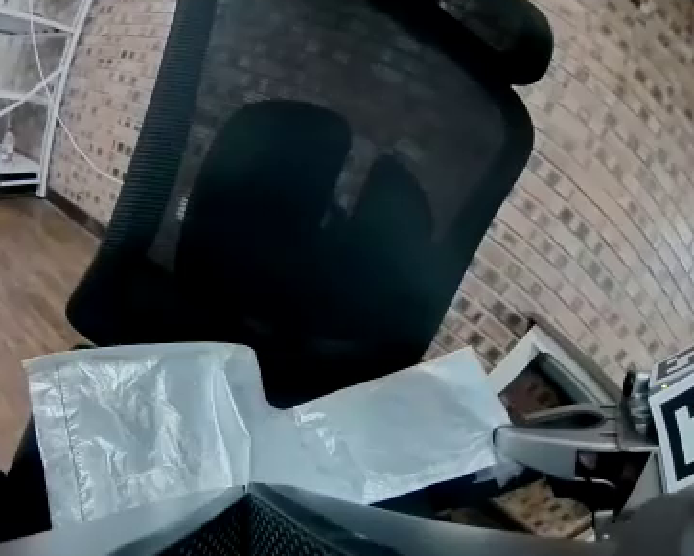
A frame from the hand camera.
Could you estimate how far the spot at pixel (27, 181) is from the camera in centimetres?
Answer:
98.2 cm
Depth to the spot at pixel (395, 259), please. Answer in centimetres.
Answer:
37.6 cm
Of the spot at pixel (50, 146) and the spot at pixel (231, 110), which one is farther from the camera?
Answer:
The spot at pixel (50, 146)
